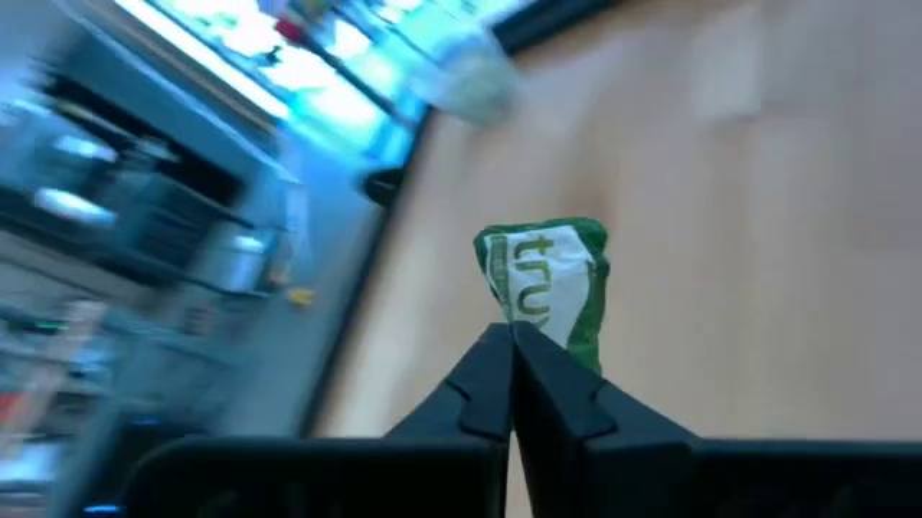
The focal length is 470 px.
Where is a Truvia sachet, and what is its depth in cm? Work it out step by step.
Location: (549, 289)
Opposite edges: (494, 296), (604, 296)
Apparent size = 604 − 494 = 110 px
Real size ≈ 2.8 cm
Distance = focal length × real size ÷ apparent size = 470 × 2.8 ÷ 110 = 12.0 cm
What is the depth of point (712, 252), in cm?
28.4
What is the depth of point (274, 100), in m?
3.78
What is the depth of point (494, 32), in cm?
58.4
